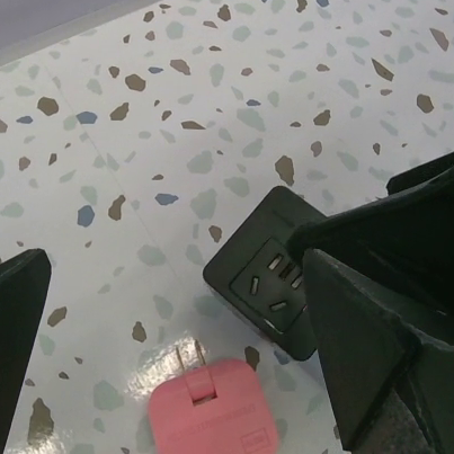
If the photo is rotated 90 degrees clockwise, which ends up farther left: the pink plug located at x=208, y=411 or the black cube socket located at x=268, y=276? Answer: the pink plug
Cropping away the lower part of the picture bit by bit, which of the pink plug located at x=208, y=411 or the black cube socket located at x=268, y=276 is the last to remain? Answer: the black cube socket
